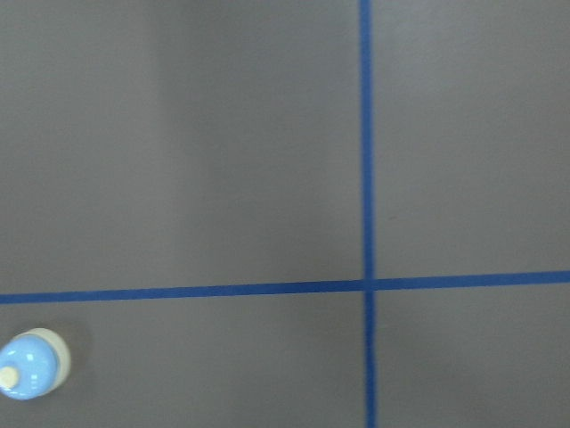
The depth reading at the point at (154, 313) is 396mm.
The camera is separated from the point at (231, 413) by 390mm.
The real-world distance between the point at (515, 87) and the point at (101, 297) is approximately 420mm.
